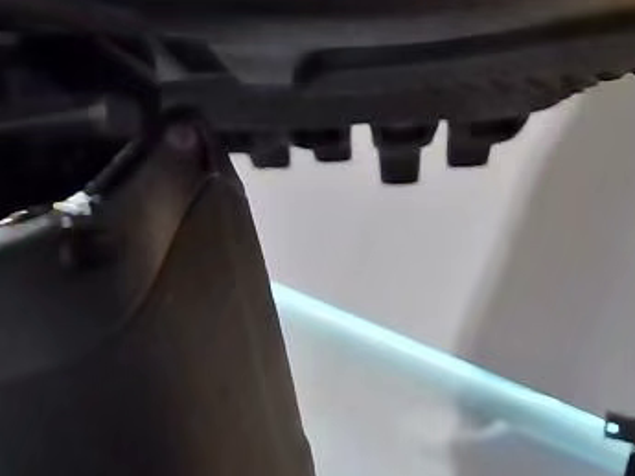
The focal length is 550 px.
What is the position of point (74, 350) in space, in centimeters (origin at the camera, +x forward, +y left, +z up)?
(6.1, 2.6, -1.2)

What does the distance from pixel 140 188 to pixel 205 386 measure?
0.027 meters

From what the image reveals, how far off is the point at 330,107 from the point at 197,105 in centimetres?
1.8

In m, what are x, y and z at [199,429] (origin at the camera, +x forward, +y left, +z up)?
(0.071, 0.015, -0.024)

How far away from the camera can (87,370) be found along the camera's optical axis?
0.062m

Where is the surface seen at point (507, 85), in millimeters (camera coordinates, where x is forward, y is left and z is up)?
(73, -25, 20)

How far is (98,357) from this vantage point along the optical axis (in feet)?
0.201

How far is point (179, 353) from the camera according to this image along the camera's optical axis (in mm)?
68

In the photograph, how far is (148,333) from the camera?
0.211 ft

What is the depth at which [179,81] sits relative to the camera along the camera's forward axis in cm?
7.1

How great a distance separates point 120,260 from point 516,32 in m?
0.052

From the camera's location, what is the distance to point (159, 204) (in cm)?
6.7

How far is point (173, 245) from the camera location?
6.8 cm

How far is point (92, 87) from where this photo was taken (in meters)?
0.066

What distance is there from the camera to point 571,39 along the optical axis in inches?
2.54

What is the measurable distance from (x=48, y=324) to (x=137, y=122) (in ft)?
0.084

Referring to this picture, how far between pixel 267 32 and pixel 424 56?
0.066 ft

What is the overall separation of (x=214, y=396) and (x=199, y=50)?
44mm
